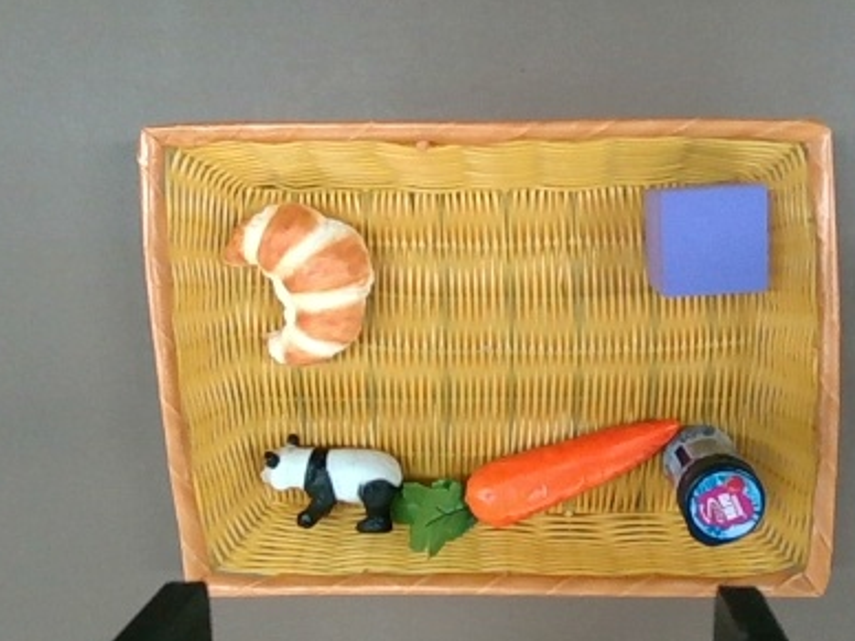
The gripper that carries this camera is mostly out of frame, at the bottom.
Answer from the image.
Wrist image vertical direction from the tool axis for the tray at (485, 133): up
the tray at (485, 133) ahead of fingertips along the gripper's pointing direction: 333 mm
